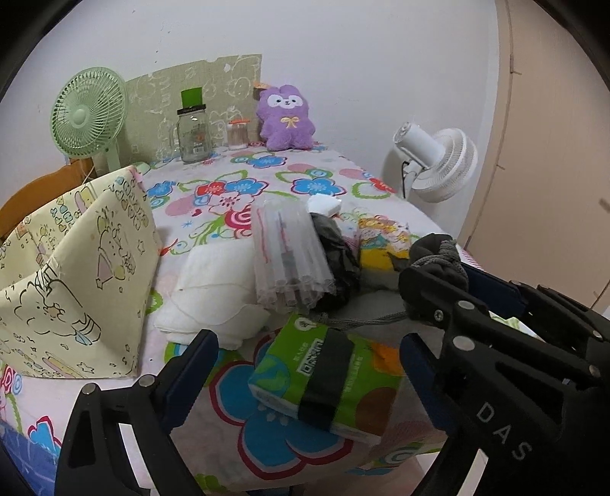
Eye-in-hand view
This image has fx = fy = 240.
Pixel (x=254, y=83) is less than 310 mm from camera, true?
no

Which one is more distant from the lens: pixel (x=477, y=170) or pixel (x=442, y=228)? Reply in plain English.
Looks like pixel (x=442, y=228).

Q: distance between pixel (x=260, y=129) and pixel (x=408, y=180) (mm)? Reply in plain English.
Roughly 493 mm in a straight line.

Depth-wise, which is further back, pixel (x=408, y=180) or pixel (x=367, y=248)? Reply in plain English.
Pixel (x=408, y=180) is farther.

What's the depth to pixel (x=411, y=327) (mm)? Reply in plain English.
About 158 mm from the camera.

